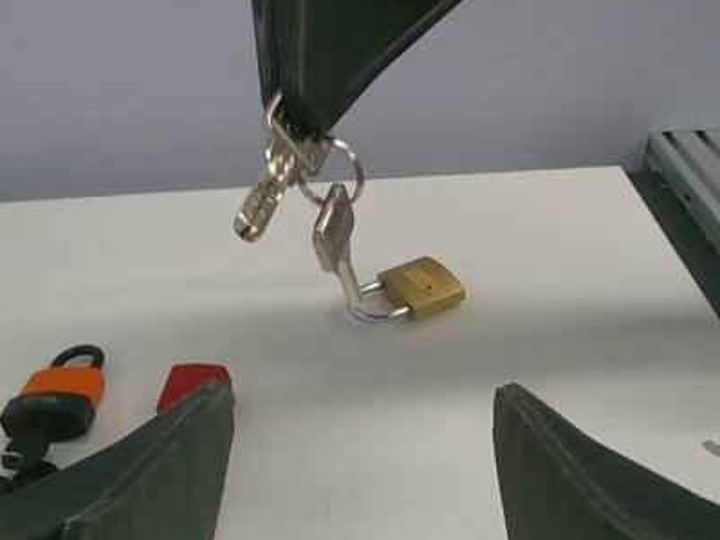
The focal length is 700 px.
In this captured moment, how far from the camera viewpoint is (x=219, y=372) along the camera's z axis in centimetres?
39.0

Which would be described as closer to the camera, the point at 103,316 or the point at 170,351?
the point at 170,351

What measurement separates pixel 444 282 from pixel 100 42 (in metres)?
0.377

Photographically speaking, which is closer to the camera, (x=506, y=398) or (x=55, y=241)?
(x=506, y=398)

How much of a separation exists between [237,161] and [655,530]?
62.9cm

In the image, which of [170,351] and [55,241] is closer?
[170,351]

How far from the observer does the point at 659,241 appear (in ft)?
1.643

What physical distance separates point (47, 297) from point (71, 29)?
0.246m

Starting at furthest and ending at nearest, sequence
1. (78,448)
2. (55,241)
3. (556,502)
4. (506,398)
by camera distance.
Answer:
(55,241)
(78,448)
(506,398)
(556,502)

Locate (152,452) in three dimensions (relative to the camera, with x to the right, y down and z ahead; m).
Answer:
(-0.030, 0.026, 0.100)

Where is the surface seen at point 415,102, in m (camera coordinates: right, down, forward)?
(0.050, -0.150, 0.637)

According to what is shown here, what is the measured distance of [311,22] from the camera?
0.517ft

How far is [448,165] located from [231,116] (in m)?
0.205

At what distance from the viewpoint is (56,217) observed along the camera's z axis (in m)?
0.599

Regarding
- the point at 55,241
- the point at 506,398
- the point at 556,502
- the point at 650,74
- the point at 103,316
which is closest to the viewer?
the point at 556,502

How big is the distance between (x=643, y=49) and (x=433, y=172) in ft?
0.691

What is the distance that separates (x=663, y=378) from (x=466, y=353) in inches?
4.40

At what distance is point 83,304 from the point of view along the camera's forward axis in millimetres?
490

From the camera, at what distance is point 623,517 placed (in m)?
0.076

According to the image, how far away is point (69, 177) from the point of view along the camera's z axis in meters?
0.679

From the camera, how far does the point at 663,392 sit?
1.239ft

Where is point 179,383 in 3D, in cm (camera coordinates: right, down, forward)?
(-9.9, 6.3, 38.6)

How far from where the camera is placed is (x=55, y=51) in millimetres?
615
